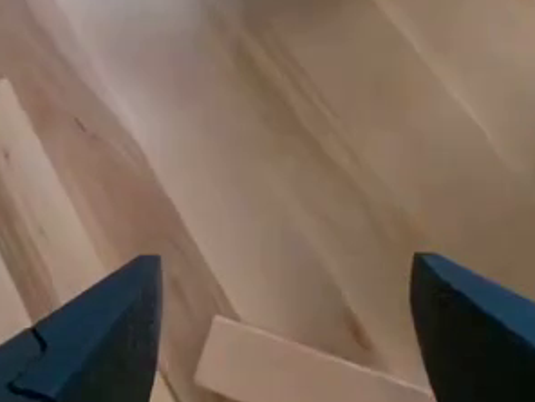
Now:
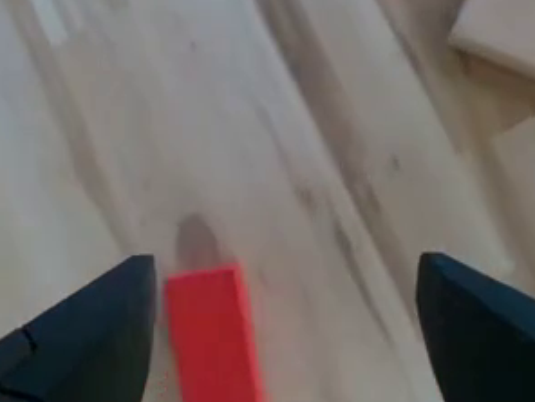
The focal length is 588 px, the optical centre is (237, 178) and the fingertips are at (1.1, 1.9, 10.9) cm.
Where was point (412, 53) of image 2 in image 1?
[174, 393]
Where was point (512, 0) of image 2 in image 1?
[243, 351]
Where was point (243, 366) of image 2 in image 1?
out of view
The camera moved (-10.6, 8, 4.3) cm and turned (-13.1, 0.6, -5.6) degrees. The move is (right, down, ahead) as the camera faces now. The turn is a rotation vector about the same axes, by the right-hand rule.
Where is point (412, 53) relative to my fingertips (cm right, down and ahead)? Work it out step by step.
Same point in image 1: (174, 393)
Lens distortion: small
Corrected for the turn = (174, 393) rotated by (13.1, -0.6, 5.6) degrees = (158, 243)
Disparity in x = 158 - 412 = -254 px
Pixels from centre = 158 - 237 = -79 px
Depth = (focal length * move right - pixels from centre * move ahead) / disparity = (588 * (-10.6) - (-79) * 4.3) / (-254) = (-6232.8 - (-339.7)) / (-254) = -5893.1 / (-254) = 23.2 cm
Right of the camera = (x - centre x) * depth / focal length = (412 - 237) * 23.2 / 588 = 6.9 cm
Down from the camera = (y - centre y) * depth / focal length = (53 - 178) * 23.2 / 588 = -4.9 cm
Offset = (right, down, depth) - fingertips = (6.9, -4.9, 23.2) - (1.1, 1.9, 10.9) = (5.8, -6.8, 12.3) cm
Between the fingers? no
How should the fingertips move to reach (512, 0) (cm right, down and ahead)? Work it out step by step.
Same point in image 1: (243, 351)
Lens distortion: small
Corrected for the turn = (243, 351) rotated by (13.1, -0.6, 5.6) degrees = (227, 212)
Disparity in x = 227 - 512 = -285 px
Pixels from centre = 227 - 237 = -10 px
Depth = (focal length * move right - pixels from centre * move ahead) / disparity = (588 * (-10.6) - (-10) * 4.3) / (-285) = (-6232.8 - (-43)) / (-285) = -6189.8 / (-285) = 21.7 cm
Right of the camera = (x - centre x) * depth / focal length = (512 - 237) * 21.7 / 588 = 10.1 cm
Down from the camera = (y - centre y) * depth / focal length = (0 - 178) * 21.7 / 588 = -6.6 cm
Offset = (right, down, depth) - fingertips = (10.1, -6.6, 21.7) - (1.1, 1.9, 10.9) = (9.0, -8.5, 10.8) cm
Between the fingers? no
